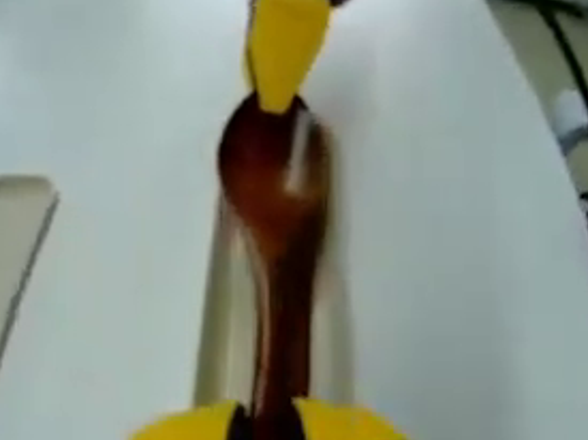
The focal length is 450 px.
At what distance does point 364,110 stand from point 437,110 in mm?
44

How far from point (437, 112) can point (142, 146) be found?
172 millimetres

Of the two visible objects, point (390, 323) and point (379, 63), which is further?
point (379, 63)

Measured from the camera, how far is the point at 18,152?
0.242 m

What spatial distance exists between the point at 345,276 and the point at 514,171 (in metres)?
0.114

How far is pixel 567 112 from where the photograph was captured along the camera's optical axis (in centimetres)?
36.3

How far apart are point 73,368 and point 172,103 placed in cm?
16.9

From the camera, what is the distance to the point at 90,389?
6.03 inches

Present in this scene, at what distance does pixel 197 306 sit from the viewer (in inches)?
6.96

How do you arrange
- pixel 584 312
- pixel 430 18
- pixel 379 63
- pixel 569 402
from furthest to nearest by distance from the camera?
pixel 430 18 > pixel 379 63 > pixel 584 312 > pixel 569 402

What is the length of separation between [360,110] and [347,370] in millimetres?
152

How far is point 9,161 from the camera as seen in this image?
0.778 ft

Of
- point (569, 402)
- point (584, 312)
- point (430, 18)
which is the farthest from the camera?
point (430, 18)

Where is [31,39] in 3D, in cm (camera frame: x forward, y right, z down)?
(34.5, -24.7, -17.0)

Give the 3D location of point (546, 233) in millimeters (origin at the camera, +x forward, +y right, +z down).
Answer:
(194, 123, 7)

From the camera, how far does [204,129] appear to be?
24.5 centimetres

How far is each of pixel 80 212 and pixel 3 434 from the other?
0.384ft

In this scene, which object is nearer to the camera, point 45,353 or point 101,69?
point 45,353

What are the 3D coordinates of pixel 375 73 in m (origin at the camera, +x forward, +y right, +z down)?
(0.275, 0.053, -0.094)

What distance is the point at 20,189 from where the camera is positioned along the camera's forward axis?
8.69 inches

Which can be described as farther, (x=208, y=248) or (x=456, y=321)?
(x=208, y=248)

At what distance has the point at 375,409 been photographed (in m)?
0.149

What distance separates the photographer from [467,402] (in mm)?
148
